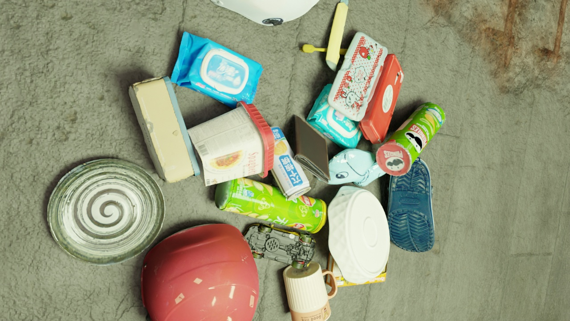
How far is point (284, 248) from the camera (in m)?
0.80
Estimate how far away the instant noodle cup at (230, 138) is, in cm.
70.0
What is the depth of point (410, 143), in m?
0.83
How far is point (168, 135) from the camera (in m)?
0.64
